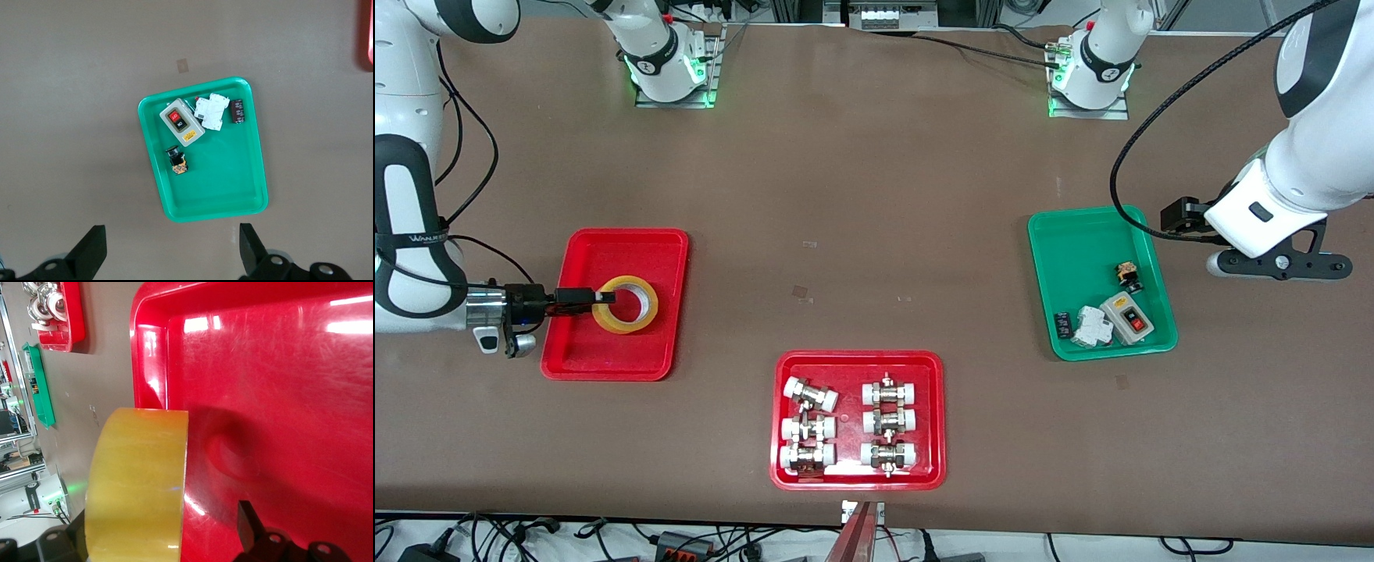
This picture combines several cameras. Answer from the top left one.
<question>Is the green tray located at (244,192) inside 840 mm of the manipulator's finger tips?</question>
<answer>Yes</answer>
